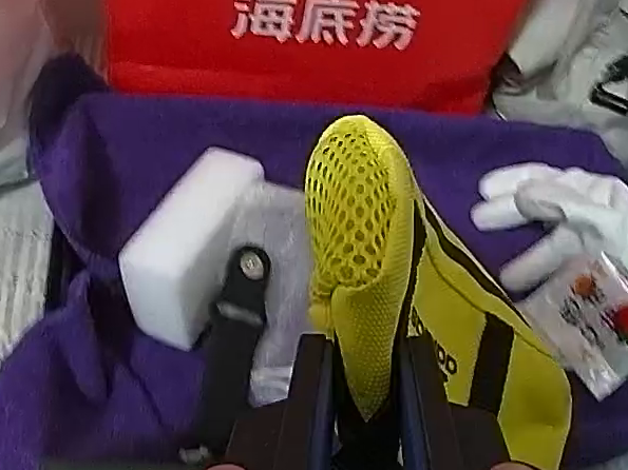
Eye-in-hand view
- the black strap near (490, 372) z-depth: 16 cm
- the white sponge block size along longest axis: 9 cm
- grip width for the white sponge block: 4 cm
